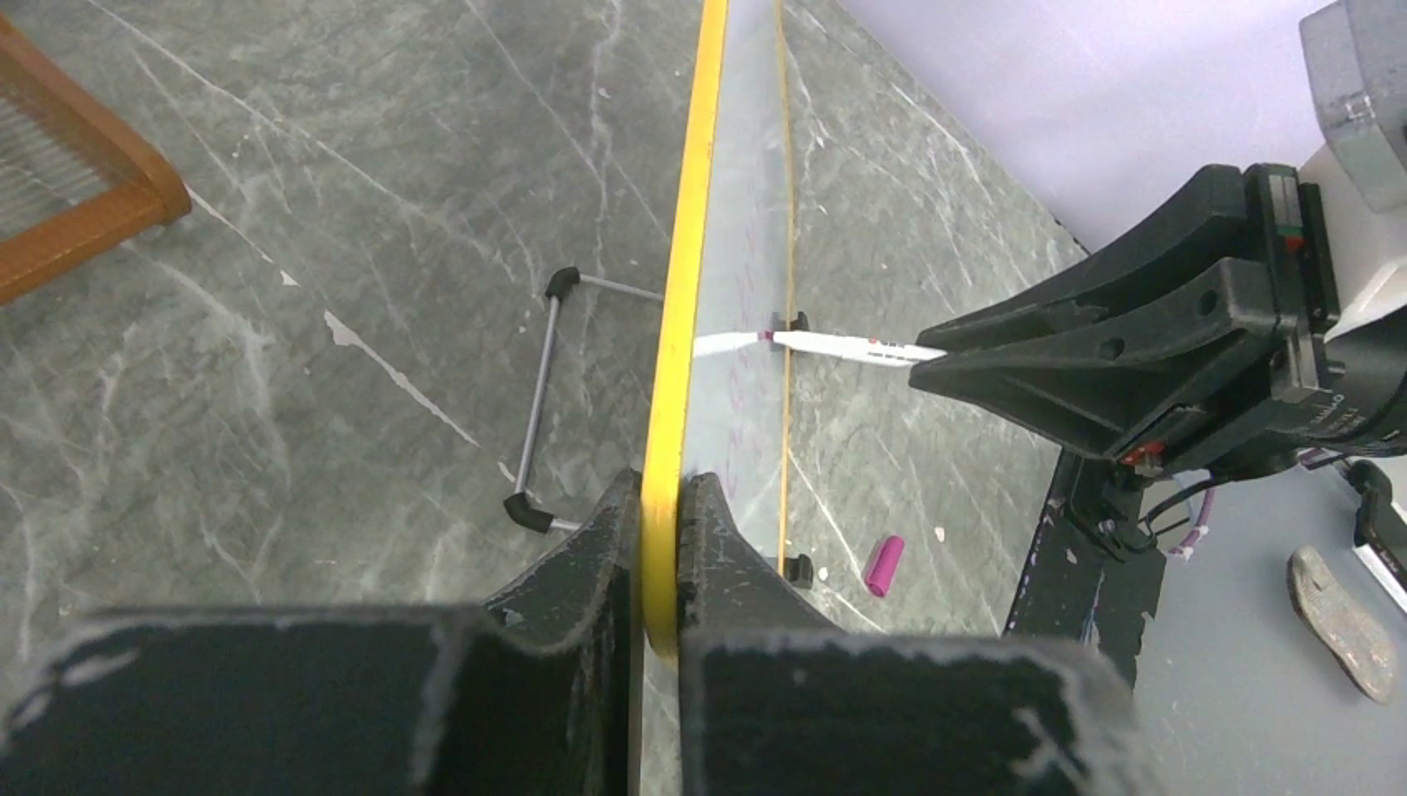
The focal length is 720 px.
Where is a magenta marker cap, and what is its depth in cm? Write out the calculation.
Pixel: (891, 548)
Endpoints: (873, 593), (893, 536)
Span in pixels = sqrt((893 - 873)^2 + (593 - 536)^2) = 60 px
Physical span ≈ 4.0 cm
Distance = focal length * physical span / span in pixels = 720 * 4.0 / 60 = 48.0 cm
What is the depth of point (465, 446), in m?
0.356
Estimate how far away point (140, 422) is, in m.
0.297
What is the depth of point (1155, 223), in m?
0.234
